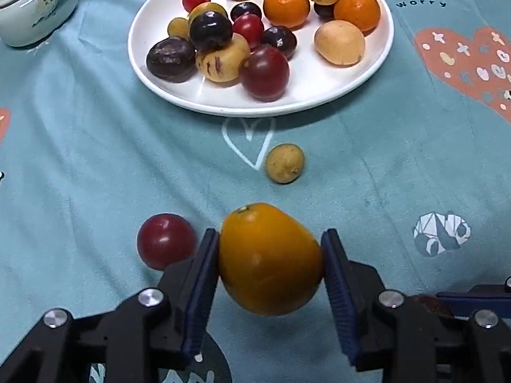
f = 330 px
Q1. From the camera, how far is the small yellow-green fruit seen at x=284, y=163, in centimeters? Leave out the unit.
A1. 21.8

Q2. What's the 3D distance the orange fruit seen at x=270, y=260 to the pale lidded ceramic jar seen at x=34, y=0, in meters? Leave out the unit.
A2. 0.413

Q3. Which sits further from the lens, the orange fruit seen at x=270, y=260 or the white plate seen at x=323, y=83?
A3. white plate

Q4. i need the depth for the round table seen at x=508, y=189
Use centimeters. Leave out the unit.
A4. 22.1

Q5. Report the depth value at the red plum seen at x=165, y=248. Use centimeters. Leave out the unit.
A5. 18.1

